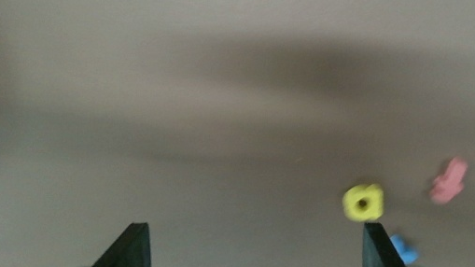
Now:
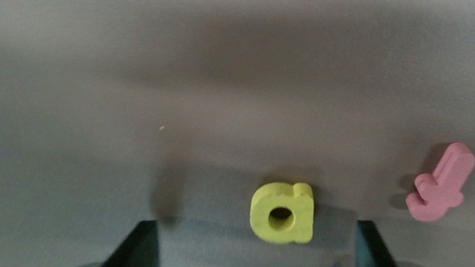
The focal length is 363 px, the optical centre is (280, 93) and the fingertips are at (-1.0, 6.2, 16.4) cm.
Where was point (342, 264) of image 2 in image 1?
[400, 231]
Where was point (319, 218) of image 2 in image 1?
[387, 202]
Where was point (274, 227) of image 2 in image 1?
[359, 210]
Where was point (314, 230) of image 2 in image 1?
[384, 209]
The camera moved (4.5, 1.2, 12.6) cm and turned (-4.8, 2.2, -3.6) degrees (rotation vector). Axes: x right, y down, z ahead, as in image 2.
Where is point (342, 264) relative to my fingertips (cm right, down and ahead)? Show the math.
Match in image 1: (400, 231)
Lens distortion: small
Corrected for the turn = (400, 231) rotated by (4.8, -2.2, 3.6) degrees = (374, 202)
Parallax in y = 202 - 264 = -62 px
Pixels from centre = 202 - 93 = 109 px
Depth = (focal length · move down - pixels from centre · move ahead) / parallax = (363 · 1.2 - 109 · 12.6) / (-62) = (435.6 - 1373.4) / (-62) = -937.8 / (-62) = 15.1 cm
Right of the camera = (x - centre x) · depth / focal length = (342 - 280) · 15.1 / 363 = 2.6 cm
Down from the camera = (y - centre y) · depth / focal length = (264 - 93) · 15.1 / 363 = 7.1 cm
From the fingertips = (right, down, depth) - fingertips = (2.6, 7.1, 15.1) - (-1.0, 6.2, 16.4) = (3.6, 0.9, -1.3) cm
Between the fingers? maybe
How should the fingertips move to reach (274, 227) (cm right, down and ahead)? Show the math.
Match in image 1: (359, 210)
Lens distortion: small
Corrected for the turn = (359, 210) rotated by (4.8, -2.2, 3.6) degrees = (337, 181)
Parallax in x = 337 - 274 = 63 px
Pixels from centre = 337 - 280 = 57 px
Depth = (focal length · move right - pixels from centre · move ahead) / parallax = (363 · 4.5 - 57 · 12.6) / 63 = (1633.5 - 718.2) / 63 = 915.3 / 63 = 14.5 cm
Right of the camera = (x - centre x) · depth / focal length = (274 - 280) · 14.5 / 363 = -0.2 cm
Down from the camera = (y - centre y) · depth / focal length = (227 - 93) · 14.5 / 363 = 5.4 cm
From the fingertips = (right, down, depth) - fingertips = (-0.2, 5.4, 14.5) - (-1.0, 6.2, 16.4) = (0.8, -0.8, -1.9) cm
Between the fingers? maybe
